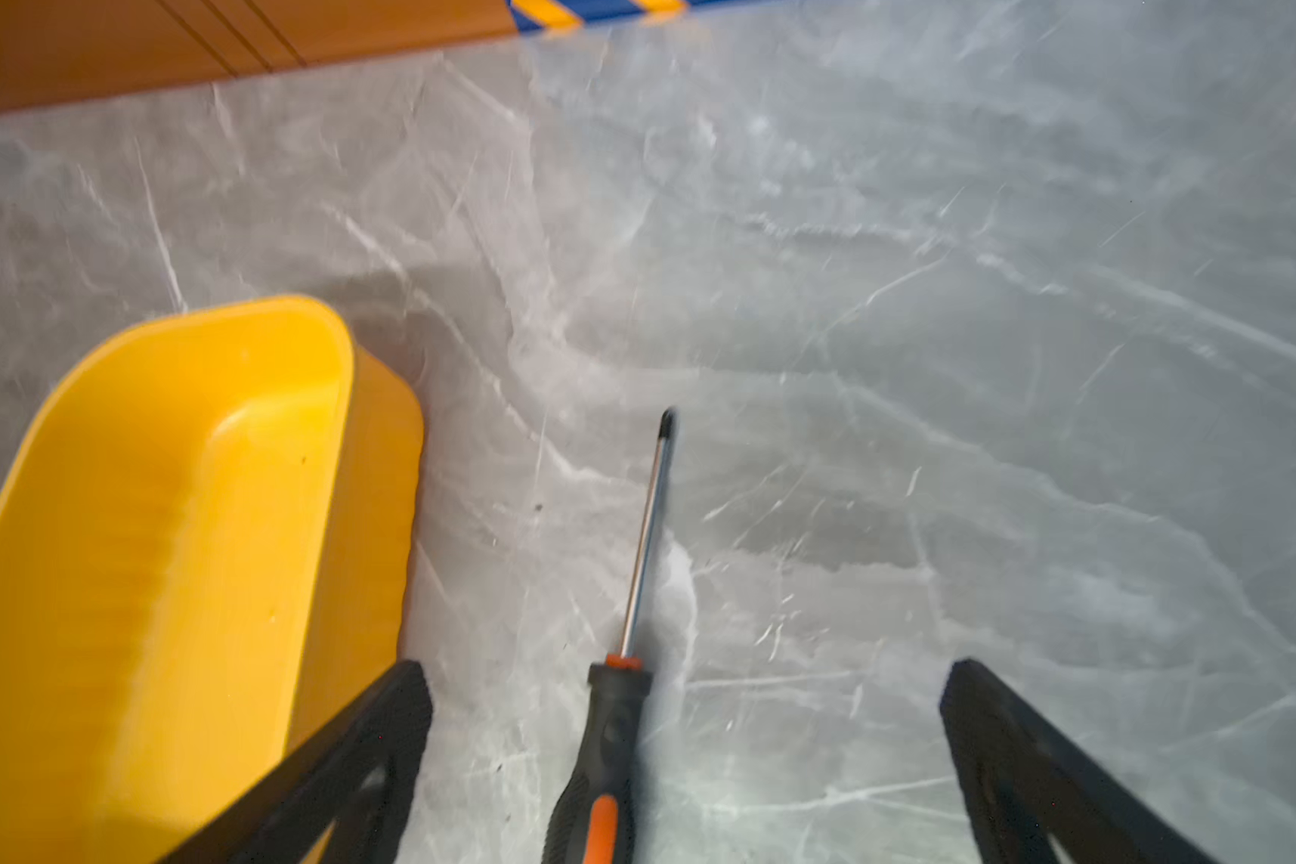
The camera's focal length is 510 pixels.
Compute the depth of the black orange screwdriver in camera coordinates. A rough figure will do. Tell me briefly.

I'd say 17 centimeters.

